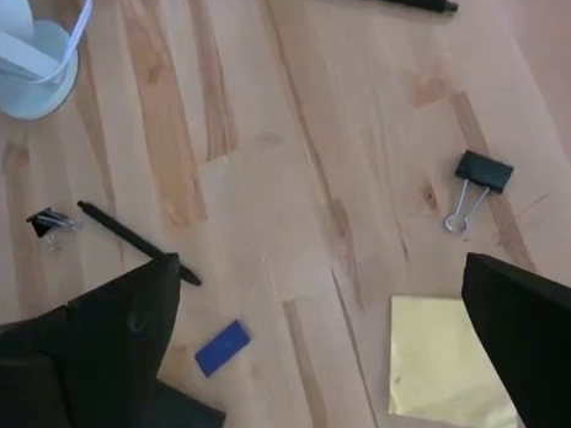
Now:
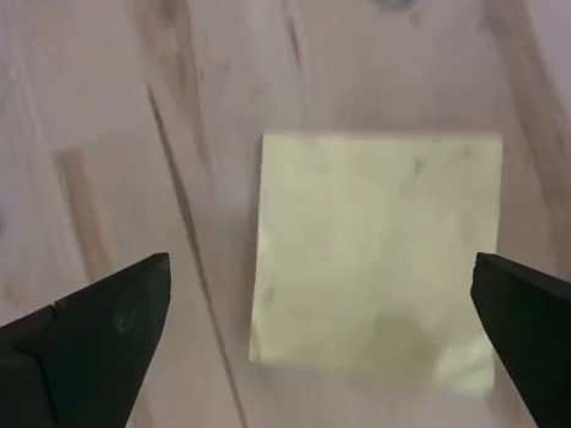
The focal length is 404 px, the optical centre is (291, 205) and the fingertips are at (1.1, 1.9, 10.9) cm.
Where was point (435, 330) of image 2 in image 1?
[484, 403]
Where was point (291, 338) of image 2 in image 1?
[410, 403]
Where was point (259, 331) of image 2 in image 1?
[394, 398]
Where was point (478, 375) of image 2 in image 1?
[507, 426]
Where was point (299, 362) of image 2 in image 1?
[415, 415]
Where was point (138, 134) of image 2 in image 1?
[326, 295]
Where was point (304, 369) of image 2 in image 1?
[417, 421]
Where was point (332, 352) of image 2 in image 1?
[431, 411]
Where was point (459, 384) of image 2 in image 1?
out of view
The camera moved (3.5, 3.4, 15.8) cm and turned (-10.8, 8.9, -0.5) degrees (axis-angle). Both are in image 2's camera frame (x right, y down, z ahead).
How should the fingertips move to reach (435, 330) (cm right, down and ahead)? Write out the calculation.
Match in image 1: (484, 403)
Lens distortion: small, but the point shifts too little to triangulate reliably
Depth by eye: about 12.4 cm
Right of the camera = (x - centre x) * depth / focal length = (435 - 291) * 12.4 / 404 = 4.4 cm
Down from the camera = (y - centre y) * depth / focal length = (330 - 205) * 12.4 / 404 = 3.8 cm
Offset = (right, down, depth) - fingertips = (4.4, 3.8, 12.4) - (1.1, 1.9, 10.9) = (3.3, 1.9, 1.5) cm
Is that point where the fingertips would close? no
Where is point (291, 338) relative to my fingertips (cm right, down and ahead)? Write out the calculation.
Match in image 1: (410, 403)
Lens distortion: too large to triangulate
Depth by eye: about 13.6 cm
Right of the camera = (x - centre x) * depth / focal length = (291 - 291) * 13.6 / 404 = 0.0 cm
Down from the camera = (y - centre y) * depth / focal length = (338 - 205) * 13.6 / 404 = 4.5 cm
Offset = (right, down, depth) - fingertips = (0.0, 4.5, 13.6) - (1.1, 1.9, 10.9) = (-1.1, 2.6, 2.7) cm
Is that point where the fingertips would close? no
